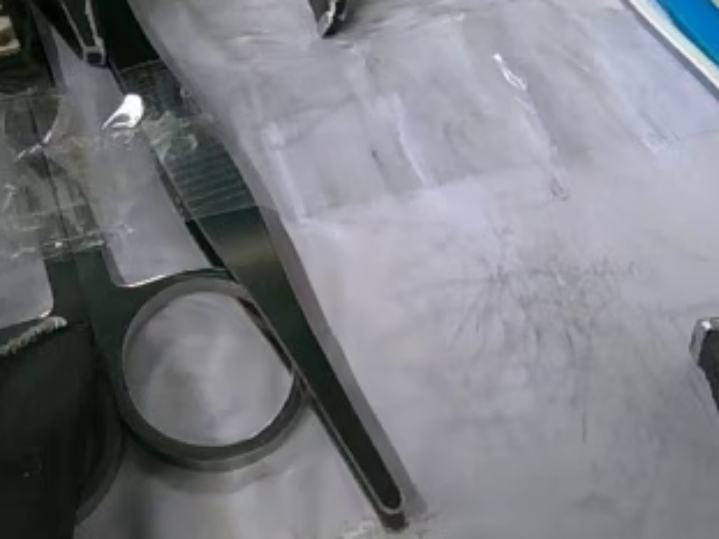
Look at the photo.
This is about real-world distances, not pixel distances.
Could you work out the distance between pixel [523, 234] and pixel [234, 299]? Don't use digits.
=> four centimetres
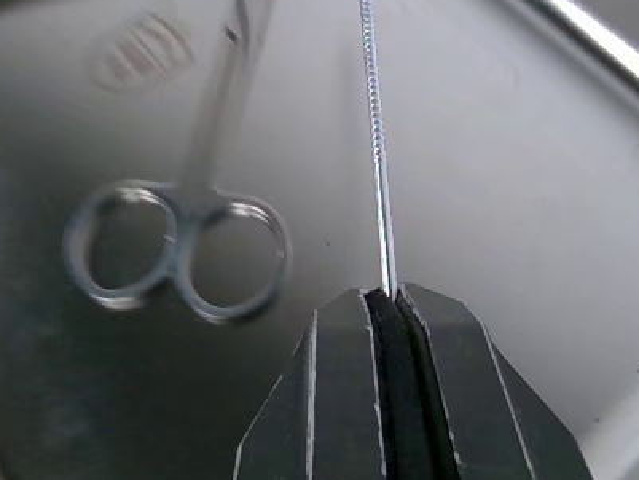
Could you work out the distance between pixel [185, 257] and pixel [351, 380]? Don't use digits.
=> eight centimetres
